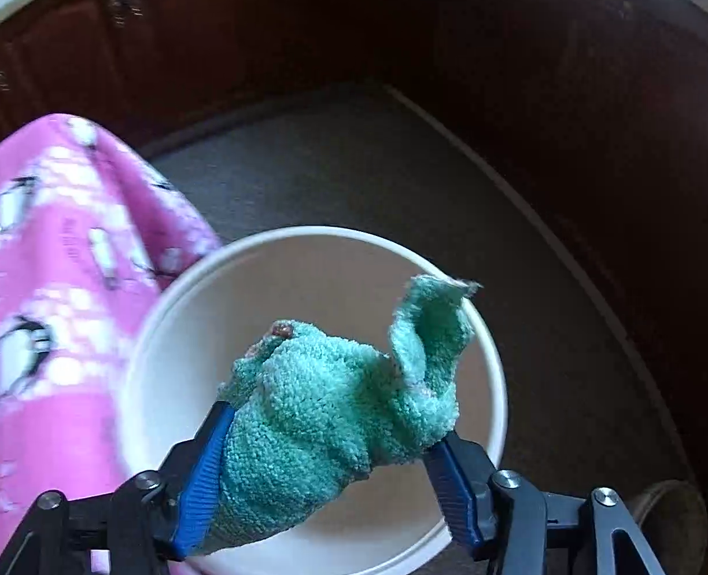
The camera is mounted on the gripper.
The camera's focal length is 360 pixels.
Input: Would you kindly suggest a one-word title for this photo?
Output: Wringing
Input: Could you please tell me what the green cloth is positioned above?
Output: The green cloth is above a round white container.
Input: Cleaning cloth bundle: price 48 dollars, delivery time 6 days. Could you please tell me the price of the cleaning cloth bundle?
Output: The cleaning cloth bundle costs 48 dollars.
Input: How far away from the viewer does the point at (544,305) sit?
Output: The distance from the camera to the point at (544,305) is 78.4 centimeters.
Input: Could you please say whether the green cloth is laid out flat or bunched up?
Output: The green cloth is bunched up and twisted.
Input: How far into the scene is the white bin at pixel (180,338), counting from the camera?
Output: The picture puts the white bin at pixel (180,338) at a depth of 27.0 centimeters.
